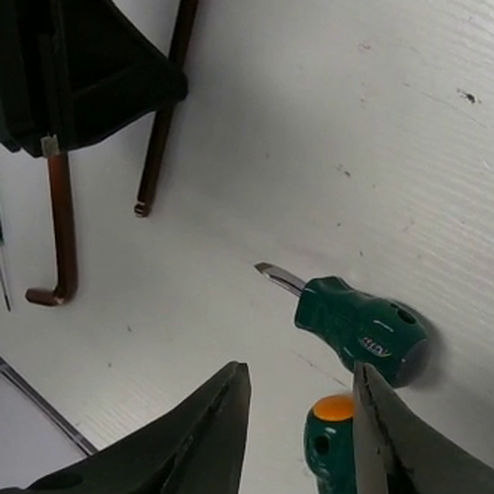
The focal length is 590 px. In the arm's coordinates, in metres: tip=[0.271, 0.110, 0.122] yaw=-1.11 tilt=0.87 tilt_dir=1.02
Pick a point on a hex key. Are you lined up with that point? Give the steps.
Hex key: at (156, 142)
Going straight down, the gripper lands at: (453, 310)
Error right in the image ≈ -0.166 m
Error up in the image ≈ 0.075 m
Image right, in the arm's axes = (cos(yaw), sin(yaw)) = (cos(-1.11), sin(-1.11)) = (0.445, -0.896)
Image up, in the arm's axes = (-sin(yaw), cos(yaw)) = (0.896, 0.445)
Move = error right × image right + error up × image up = -0.166 × (0.445, -0.896) + 0.075 × (0.896, 0.445) = (-0.007, 0.182) m
Goal = tip + move = (0.271, 0.110) + (-0.007, 0.182) = (0.264, 0.292) m
Distance to move = √((-0.007)² + 0.182²) = 0.182 m
Lined up (within 0.02 m)? 0.182 ≥ 0.02, so no
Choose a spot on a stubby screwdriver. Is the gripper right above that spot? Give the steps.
Stubby screwdriver: at (365, 328)
Going straight down, the gripper lands at: (453, 310)
Error right in the image ≈ -0.026 m
Error up in the image ≈ -0.006 m
Image right, in the arm's axes = (cos(yaw), sin(yaw)) = (cos(-1.11), sin(-1.11)) = (0.445, -0.896)
Image up, in the arm's axes = (-sin(yaw), cos(yaw)) = (0.896, 0.445)
Move = error right × image right + error up × image up = -0.026 × (0.445, -0.896) + (-0.006) × (0.896, 0.445) = (-0.017, 0.021) m
Goal = tip + move = (0.271, 0.110) + (-0.017, 0.021) = (0.254, 0.131) m
Distance to move = √((-0.017)² + 0.021²) = 0.027 m
Lined up (within 0.02 m)? 0.027 ≥ 0.02, so no
